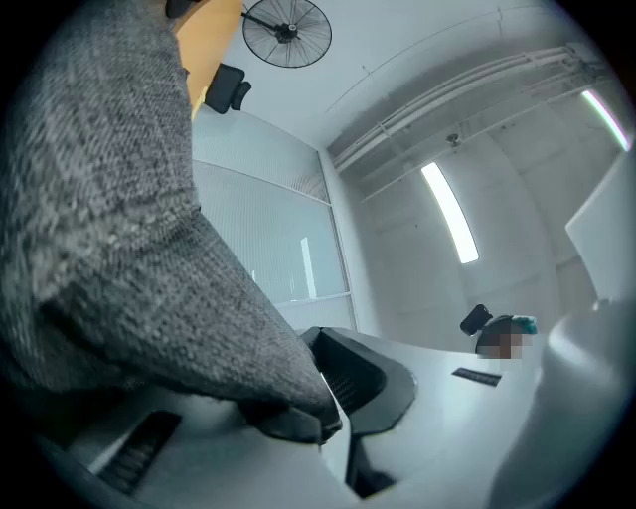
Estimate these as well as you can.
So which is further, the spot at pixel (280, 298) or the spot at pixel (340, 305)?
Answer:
the spot at pixel (340, 305)
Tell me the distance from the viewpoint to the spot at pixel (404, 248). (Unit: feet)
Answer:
7.1 ft
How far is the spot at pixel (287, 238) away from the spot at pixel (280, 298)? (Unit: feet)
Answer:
1.7 ft
